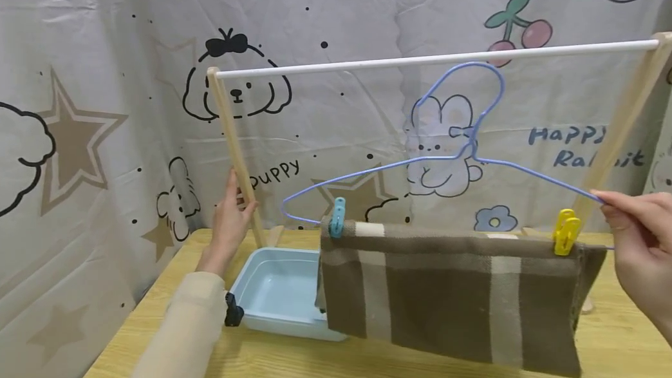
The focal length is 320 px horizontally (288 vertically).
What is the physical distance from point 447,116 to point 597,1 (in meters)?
0.29

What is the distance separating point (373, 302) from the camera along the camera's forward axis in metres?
0.42

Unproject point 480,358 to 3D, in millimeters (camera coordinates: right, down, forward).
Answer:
(176, 230, 415)

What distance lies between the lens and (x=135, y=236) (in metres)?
0.62

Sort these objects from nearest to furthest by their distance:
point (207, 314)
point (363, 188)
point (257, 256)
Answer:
point (207, 314) → point (257, 256) → point (363, 188)

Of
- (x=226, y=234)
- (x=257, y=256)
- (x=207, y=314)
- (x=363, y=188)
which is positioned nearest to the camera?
(x=207, y=314)

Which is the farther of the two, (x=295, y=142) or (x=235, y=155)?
(x=295, y=142)

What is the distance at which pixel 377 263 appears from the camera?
39.2 centimetres

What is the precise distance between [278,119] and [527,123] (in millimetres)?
500

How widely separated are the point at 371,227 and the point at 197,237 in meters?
0.59

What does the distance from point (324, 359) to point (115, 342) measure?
0.37 meters

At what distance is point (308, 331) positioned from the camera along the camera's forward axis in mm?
532

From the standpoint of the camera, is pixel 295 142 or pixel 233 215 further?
pixel 295 142

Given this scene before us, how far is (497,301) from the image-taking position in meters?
0.38

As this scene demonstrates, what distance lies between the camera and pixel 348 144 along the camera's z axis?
67.4 cm

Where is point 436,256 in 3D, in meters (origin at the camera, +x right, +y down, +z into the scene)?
(0.112, 0.084, 0.372)

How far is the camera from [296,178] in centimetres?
73.7

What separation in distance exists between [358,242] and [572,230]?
218mm

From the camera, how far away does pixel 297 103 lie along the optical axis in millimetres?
640

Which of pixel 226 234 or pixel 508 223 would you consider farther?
pixel 508 223

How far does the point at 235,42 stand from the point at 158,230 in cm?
47.6

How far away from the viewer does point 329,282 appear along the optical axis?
1.355ft

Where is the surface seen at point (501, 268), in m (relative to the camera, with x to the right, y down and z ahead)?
(0.179, 0.096, 0.365)
